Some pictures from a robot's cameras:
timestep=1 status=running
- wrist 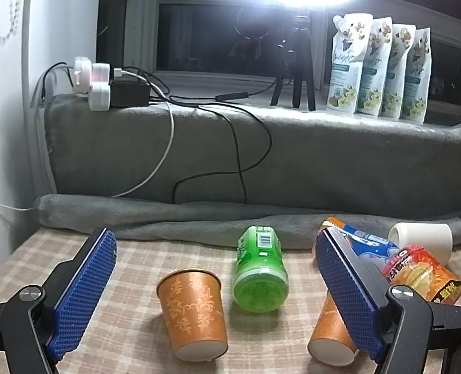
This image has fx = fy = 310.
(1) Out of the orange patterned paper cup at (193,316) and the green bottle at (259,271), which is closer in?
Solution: The orange patterned paper cup is closest.
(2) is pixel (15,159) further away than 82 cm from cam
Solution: No
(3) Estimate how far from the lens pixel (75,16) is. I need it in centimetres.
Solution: The depth is 53.9 cm.
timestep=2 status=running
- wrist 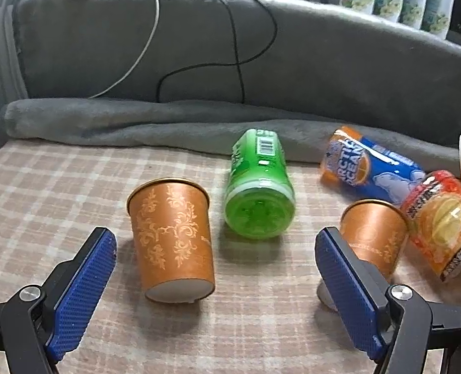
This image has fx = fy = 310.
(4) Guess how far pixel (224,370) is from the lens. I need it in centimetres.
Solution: Approximately 19.1 cm.
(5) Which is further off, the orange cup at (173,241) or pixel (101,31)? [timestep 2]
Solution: Farther: pixel (101,31)
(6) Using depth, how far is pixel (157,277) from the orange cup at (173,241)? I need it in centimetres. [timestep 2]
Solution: Just about 2.8 cm.
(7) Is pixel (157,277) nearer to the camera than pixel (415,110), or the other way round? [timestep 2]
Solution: Pixel (157,277) is the nearer one.
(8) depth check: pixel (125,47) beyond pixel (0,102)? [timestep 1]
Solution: Yes
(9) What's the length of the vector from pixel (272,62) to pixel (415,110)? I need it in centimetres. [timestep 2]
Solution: Best guess: 24.5 cm.
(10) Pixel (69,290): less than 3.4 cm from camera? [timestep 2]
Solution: No
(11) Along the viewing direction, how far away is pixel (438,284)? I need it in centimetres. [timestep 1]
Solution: It's roughly 28.0 cm from the lens.
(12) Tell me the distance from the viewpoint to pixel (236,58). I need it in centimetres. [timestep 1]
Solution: It's about 116.7 cm away.
